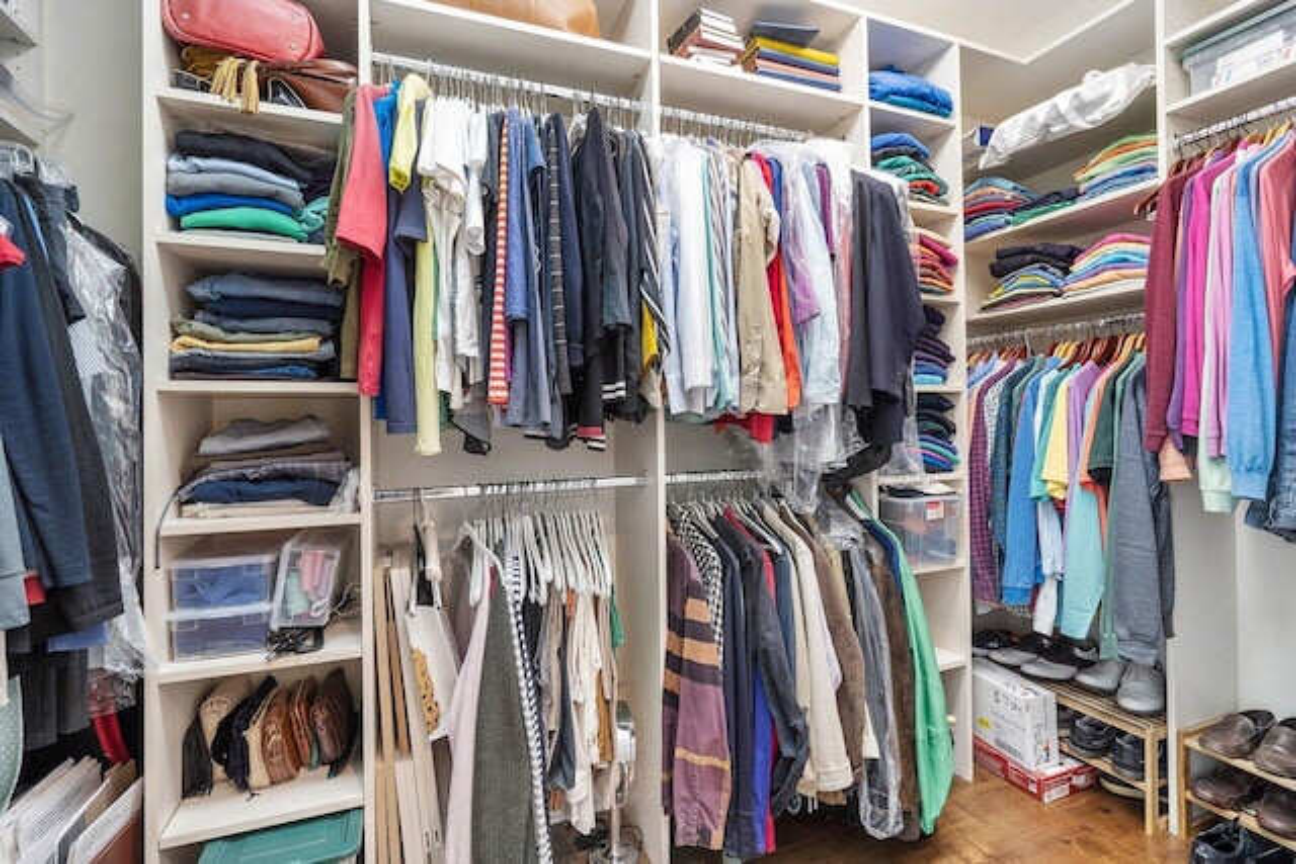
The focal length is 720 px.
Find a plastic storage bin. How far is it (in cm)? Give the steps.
Position in the image: (225, 571)
Endpoints: (171, 589), (278, 555)
Size in the image = sqrt((278 - 171)**2 + (589 - 555)**2) = 112 px
Physical size ~ 25.5 cm
Depth = focal length * physical size / size in the image = 720 * 25.5 / 112 = 163.9 cm
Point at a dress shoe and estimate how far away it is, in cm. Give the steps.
Position in the image: (1062, 660)
Endpoints: (1021, 672), (1096, 650)
Size in the image = sqrt((1096 - 1021)**2 + (672 - 650)**2) = 78 px
Physical size ~ 25.8 cm
Depth = focal length * physical size / size in the image = 720 * 25.8 / 78 = 238.2 cm
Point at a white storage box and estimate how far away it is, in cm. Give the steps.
Position in the image: (1013, 715)
Endpoints: (973, 660), (1051, 765)
Size in the image = sqrt((1051 - 973)**2 + (765 - 660)**2) = 131 px
Physical size ~ 41.0 cm
Depth = focal length * physical size / size in the image = 720 * 41.0 / 131 = 225.3 cm
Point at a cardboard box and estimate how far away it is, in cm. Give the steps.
Position in the image: (1041, 778)
Endpoints: (975, 757), (1094, 784)
Size in the image = sqrt((1094 - 975)**2 + (784 - 757)**2) = 122 px
Physical size ~ 37.3 cm
Depth = focal length * physical size / size in the image = 720 * 37.3 / 122 = 220.1 cm
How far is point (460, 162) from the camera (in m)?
1.49
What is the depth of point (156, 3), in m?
1.55
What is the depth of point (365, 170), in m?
1.48
